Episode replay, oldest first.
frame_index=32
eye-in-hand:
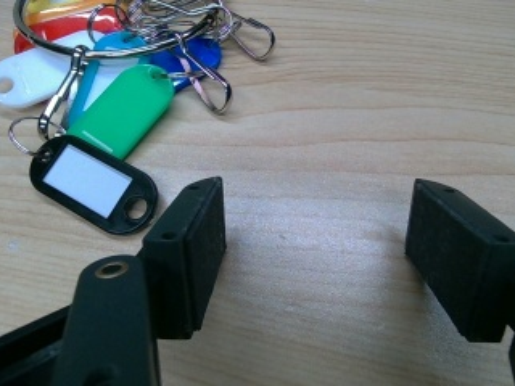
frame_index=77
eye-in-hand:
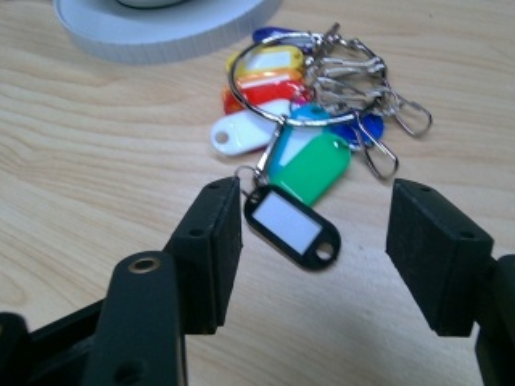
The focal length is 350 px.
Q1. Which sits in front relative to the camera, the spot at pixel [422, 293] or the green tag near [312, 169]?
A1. The spot at pixel [422, 293] is nearer the lens.

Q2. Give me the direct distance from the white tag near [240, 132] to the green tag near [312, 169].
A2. The distance is about 0.042m.

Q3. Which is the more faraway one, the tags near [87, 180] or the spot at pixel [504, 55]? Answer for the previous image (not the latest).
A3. The spot at pixel [504, 55] is further.

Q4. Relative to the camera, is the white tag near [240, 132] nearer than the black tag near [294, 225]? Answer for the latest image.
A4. no

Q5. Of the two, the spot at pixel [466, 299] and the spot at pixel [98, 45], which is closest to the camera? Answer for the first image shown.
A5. Should be the spot at pixel [466, 299].

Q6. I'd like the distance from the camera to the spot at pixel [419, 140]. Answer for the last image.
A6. 0.169m or so.

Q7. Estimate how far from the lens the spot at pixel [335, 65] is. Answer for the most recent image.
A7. Estimated at 0.204m.

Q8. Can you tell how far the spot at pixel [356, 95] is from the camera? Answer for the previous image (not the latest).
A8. It's about 0.136m away.

